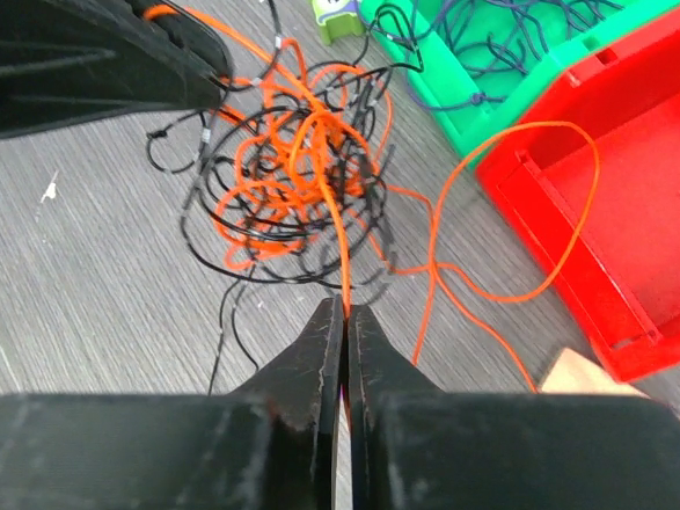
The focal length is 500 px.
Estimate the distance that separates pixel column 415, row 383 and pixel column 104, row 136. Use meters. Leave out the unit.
0.316
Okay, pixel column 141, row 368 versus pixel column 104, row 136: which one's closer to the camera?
pixel column 141, row 368
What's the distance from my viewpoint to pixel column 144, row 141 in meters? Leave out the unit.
0.326
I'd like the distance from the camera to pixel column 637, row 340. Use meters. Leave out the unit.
0.201
